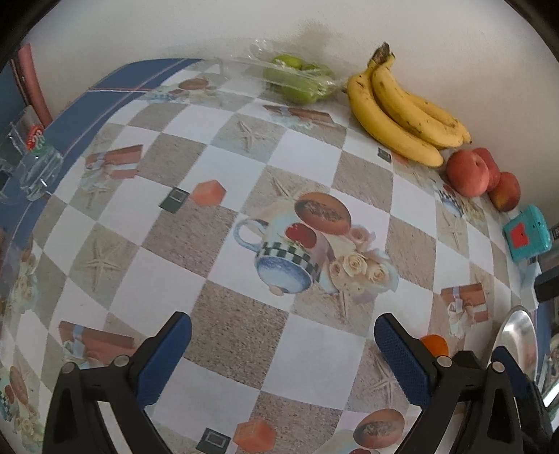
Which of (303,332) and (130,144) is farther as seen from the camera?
(130,144)

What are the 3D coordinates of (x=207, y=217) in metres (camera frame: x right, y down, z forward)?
(-0.059, -0.008, 0.178)

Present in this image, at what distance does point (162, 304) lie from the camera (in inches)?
5.53

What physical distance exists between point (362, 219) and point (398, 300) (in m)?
0.08

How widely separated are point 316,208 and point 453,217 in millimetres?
192

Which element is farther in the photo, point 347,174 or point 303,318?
point 347,174

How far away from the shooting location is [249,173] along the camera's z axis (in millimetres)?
204

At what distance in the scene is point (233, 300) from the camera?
0.494 feet

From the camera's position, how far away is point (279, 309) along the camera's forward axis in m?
0.15

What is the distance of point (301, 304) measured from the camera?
6.14 inches

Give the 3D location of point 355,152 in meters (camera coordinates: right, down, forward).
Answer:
(0.088, -0.088, 0.239)

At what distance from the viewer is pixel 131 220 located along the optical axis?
0.17 meters

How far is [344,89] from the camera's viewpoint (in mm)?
317

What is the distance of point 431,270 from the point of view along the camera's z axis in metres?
0.18

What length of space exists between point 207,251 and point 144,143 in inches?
6.21

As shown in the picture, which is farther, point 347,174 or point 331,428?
point 347,174

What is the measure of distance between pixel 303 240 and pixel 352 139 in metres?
0.16
